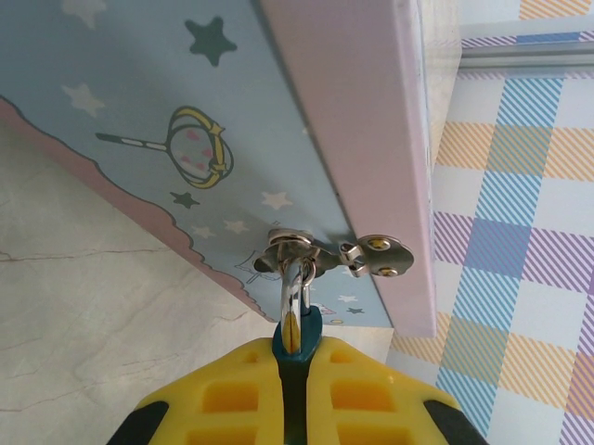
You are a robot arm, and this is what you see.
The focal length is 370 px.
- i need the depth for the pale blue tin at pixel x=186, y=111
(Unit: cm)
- about 5.9 centimetres
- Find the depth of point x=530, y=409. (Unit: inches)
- about 21.6 inches
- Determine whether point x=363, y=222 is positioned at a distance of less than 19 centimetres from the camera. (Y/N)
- Y
